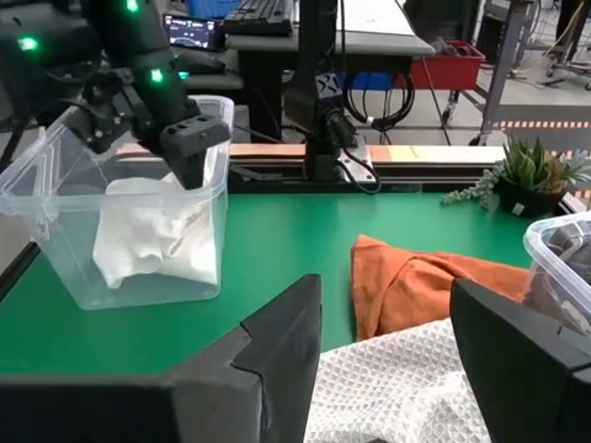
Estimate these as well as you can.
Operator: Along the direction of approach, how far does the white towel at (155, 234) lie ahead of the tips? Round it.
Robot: roughly 0.23 m
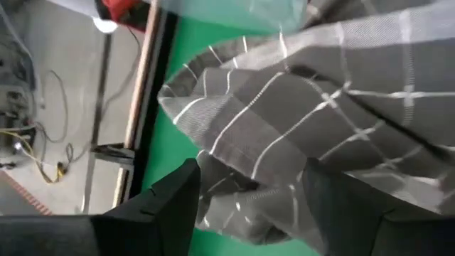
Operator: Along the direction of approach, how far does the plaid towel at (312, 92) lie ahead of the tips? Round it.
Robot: roughly 0.04 m
